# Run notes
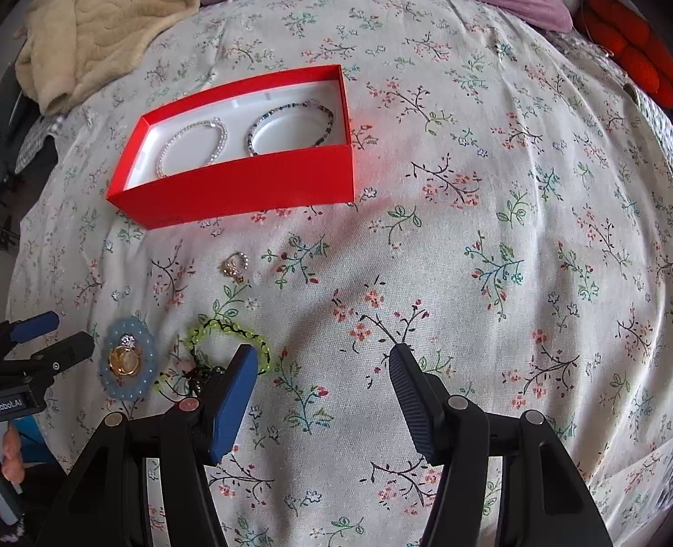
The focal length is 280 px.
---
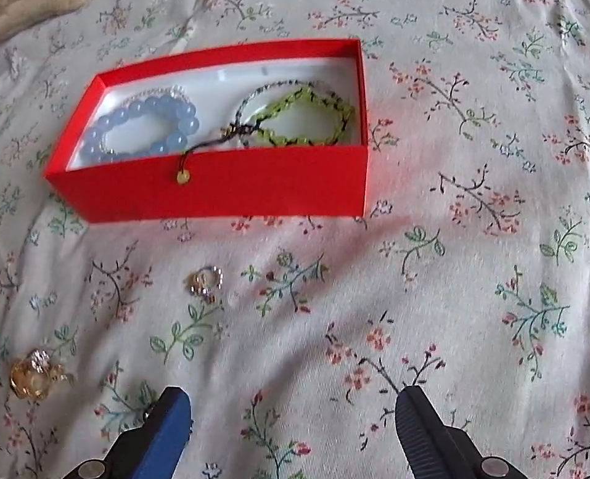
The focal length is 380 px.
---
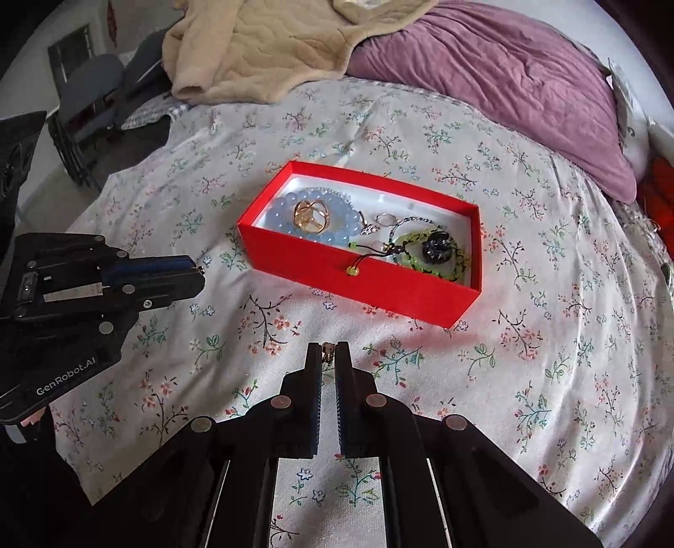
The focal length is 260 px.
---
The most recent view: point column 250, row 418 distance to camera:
6.4 cm
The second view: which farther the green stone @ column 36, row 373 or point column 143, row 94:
point column 143, row 94
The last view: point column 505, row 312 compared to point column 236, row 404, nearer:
point column 236, row 404
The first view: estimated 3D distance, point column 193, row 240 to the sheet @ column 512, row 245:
22.7 cm
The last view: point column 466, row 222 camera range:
19.9 cm
